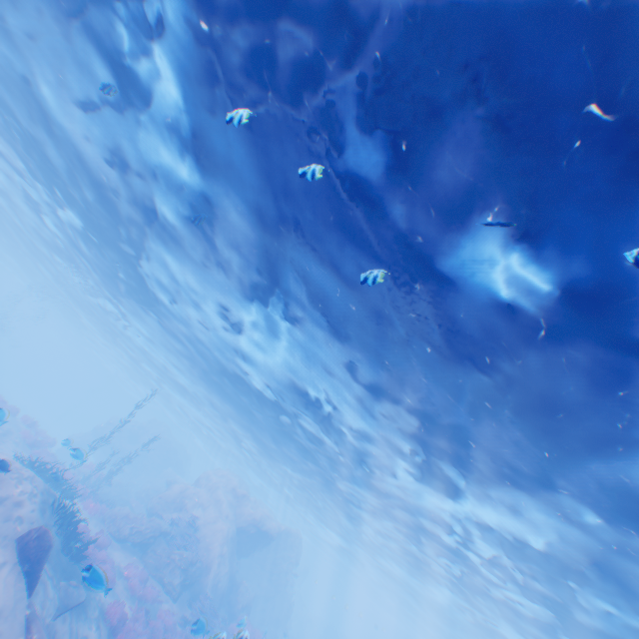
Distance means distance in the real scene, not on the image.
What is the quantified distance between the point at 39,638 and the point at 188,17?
16.4 meters

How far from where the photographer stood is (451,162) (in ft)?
19.6

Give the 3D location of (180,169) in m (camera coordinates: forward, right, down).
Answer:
(10.67, -4.65, -5.02)

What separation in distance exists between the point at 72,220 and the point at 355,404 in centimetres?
2054

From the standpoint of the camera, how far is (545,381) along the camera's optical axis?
7930 millimetres

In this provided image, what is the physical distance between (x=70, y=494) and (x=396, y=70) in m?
25.3

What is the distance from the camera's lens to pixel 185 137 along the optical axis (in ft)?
31.4

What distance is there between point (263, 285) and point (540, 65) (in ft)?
31.9

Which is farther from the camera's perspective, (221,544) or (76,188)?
(221,544)

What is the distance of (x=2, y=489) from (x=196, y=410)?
28208 millimetres

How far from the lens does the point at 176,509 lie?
85.5 feet

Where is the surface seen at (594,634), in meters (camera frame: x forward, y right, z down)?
(15.77, 13.58, 15.55)

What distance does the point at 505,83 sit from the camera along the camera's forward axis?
16.0 feet

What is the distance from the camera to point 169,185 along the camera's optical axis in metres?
11.6

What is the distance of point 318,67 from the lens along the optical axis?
6.23m

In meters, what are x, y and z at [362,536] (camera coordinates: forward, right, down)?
(31.41, 4.27, 21.35)

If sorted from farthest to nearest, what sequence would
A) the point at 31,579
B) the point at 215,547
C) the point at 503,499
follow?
the point at 215,547, the point at 503,499, the point at 31,579

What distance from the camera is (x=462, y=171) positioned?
598 centimetres

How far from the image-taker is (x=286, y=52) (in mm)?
6391

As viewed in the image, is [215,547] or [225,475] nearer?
[215,547]

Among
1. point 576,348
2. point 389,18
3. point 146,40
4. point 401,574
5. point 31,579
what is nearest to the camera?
point 389,18

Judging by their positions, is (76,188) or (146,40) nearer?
(146,40)

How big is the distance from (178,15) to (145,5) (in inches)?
42.9
